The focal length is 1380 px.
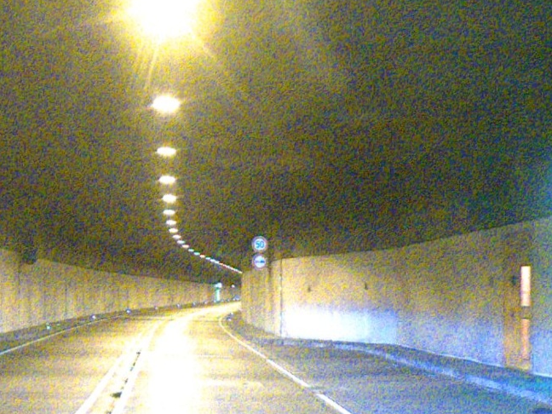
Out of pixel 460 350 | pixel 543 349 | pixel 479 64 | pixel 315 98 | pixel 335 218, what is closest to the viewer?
pixel 479 64

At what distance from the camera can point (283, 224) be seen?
1895 inches

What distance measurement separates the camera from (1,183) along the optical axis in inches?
1846

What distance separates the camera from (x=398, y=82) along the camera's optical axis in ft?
76.6

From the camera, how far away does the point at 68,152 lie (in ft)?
119

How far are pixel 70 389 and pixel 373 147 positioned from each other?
14616mm

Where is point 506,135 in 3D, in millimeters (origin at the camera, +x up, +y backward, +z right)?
(1280, -26267, 4381)

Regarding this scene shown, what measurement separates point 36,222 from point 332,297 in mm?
18437

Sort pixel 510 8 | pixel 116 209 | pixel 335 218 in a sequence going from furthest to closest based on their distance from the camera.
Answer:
pixel 116 209 → pixel 335 218 → pixel 510 8

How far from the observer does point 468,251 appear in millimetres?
29921

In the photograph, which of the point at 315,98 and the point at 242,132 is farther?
the point at 242,132

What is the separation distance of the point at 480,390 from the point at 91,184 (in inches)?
1135

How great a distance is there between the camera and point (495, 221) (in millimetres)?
27221

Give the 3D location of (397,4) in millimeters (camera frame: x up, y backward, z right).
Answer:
(2362, -17105, 1490)

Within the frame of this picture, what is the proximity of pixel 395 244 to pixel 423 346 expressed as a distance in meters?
6.50

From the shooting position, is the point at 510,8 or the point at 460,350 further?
the point at 460,350

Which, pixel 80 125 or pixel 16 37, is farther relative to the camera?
pixel 80 125

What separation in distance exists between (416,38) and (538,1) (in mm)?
2781

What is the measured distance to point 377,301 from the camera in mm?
39951

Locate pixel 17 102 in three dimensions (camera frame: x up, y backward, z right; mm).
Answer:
(1896, -26500, -4949)

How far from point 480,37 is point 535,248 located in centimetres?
583

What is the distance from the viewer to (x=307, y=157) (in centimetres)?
3649

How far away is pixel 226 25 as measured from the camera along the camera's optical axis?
57.6 feet
